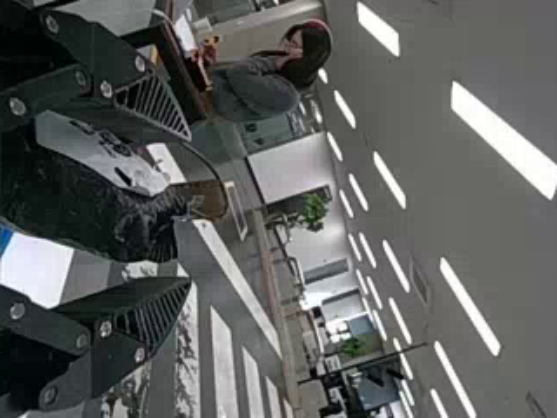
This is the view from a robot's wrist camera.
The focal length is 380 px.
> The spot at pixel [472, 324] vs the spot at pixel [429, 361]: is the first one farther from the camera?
No.
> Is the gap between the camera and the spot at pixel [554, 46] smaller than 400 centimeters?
Yes.
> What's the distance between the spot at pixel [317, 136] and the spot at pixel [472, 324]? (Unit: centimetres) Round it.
About 636 centimeters, straight-line.
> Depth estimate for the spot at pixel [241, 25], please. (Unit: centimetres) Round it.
Maybe 690 centimeters.
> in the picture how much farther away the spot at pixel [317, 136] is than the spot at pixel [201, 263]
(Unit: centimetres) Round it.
561 centimeters.
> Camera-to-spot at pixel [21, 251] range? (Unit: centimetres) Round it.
Maybe 61 centimeters.
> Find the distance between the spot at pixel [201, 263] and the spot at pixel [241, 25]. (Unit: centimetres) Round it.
485 centimeters
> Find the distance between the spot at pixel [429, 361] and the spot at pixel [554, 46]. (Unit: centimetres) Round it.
The distance is about 647 centimeters.
